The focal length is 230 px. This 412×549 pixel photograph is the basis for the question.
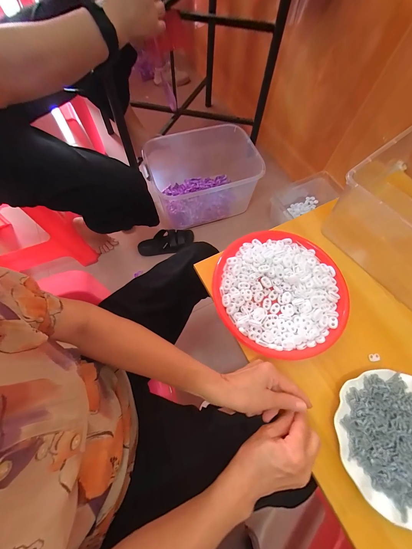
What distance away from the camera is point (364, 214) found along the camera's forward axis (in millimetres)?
433

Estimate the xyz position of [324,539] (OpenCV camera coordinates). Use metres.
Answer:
(0.302, 0.678, 0.575)

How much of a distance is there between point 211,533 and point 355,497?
217mm

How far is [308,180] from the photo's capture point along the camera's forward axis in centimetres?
100.1

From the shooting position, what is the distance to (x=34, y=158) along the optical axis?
1.618ft

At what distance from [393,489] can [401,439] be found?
0.06m

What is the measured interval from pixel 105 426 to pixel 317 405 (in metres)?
0.33

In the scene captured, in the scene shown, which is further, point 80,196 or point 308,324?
point 80,196

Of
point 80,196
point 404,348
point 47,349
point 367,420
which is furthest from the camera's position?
point 80,196

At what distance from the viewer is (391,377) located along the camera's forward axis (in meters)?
0.35

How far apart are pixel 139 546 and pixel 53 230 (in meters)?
0.82

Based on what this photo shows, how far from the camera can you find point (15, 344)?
0.676 feet

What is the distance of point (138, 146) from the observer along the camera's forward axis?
119.0cm

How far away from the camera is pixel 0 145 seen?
17.94 inches

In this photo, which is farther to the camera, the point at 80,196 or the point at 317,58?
the point at 317,58

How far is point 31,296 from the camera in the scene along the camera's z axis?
254 millimetres

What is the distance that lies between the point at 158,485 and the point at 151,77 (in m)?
2.00

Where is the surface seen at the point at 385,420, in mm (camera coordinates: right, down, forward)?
(266, 216, 333)

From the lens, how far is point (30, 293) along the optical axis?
254mm

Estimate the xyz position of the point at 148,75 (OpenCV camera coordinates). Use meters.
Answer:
(-0.382, -1.317, 1.490)

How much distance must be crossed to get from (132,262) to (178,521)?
3.105 feet

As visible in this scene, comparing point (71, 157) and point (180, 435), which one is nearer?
point (180, 435)

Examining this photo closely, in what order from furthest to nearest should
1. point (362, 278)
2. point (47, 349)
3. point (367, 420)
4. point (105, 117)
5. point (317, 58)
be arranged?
1. point (105, 117)
2. point (317, 58)
3. point (362, 278)
4. point (367, 420)
5. point (47, 349)
